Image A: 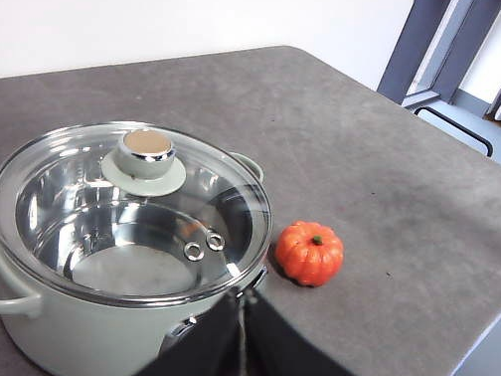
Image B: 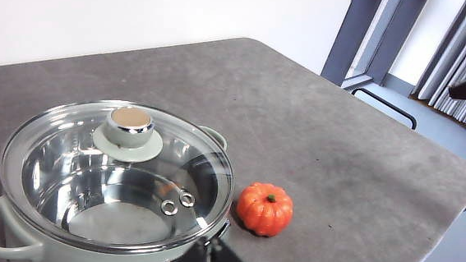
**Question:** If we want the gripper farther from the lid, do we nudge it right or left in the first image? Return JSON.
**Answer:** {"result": "right"}

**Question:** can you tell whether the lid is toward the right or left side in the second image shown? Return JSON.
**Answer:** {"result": "left"}

